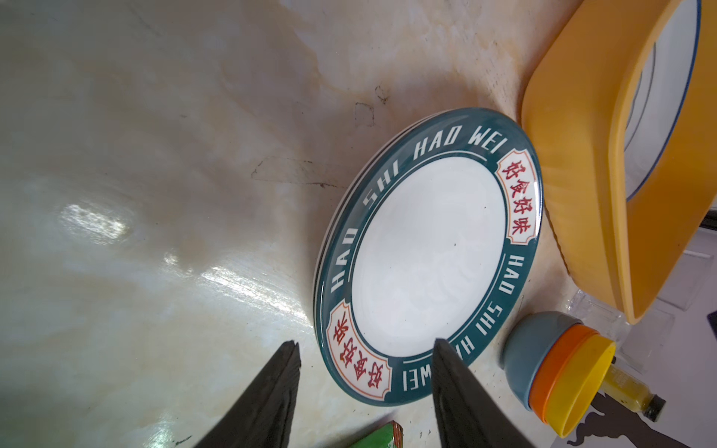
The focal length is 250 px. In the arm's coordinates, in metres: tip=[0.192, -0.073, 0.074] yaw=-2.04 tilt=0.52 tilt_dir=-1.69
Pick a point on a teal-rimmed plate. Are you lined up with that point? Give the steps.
Teal-rimmed plate: at (427, 252)
Where the gripper would land: (323, 301)
Error right in the picture ~ 0.086 m
Error up in the picture ~ -0.001 m
Picture right, in the arm's axes = (cos(yaw), sin(yaw)) = (cos(-2.04), sin(-2.04)) = (-0.452, -0.892)
Picture up, in the arm's axes = (-sin(yaw), cos(yaw)) = (0.892, -0.452)
Move = error right * picture right + error up * picture up = 0.086 * (-0.452, -0.892) + (-0.001) * (0.892, -0.452) = (-0.040, -0.076) m
New position = tip + move = (0.192, -0.073) + (-0.040, -0.076) = (0.152, -0.149) m
Length of the move = sqrt((-0.040)**2 + (-0.076)**2) = 0.086 m
Lined up (within 0.02 m)? 0.086 >= 0.02, so no
